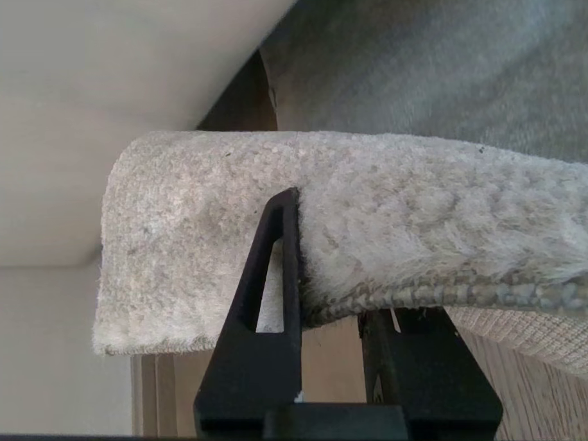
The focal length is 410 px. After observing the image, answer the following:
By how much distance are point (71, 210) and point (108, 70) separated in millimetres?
272

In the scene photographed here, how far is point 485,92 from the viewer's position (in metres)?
0.32

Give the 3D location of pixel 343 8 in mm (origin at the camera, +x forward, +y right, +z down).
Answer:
(465, 56, -242)

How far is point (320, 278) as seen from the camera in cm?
10.8

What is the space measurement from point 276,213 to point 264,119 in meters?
0.52

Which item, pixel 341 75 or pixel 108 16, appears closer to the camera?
pixel 108 16

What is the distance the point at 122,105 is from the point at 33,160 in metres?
0.12

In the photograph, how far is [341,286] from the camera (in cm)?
10.4

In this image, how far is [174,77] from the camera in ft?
0.97

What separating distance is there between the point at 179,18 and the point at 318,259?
0.20 meters

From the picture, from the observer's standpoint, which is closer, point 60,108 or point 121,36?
point 121,36

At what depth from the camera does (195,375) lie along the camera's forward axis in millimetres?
706

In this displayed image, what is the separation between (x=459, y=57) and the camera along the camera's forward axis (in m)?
0.34

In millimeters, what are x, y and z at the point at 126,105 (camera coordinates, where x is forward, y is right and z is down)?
(315, -129, -89)

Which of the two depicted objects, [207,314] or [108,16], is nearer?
[207,314]

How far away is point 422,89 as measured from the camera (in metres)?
0.36

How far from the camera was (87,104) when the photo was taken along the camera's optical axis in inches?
12.02
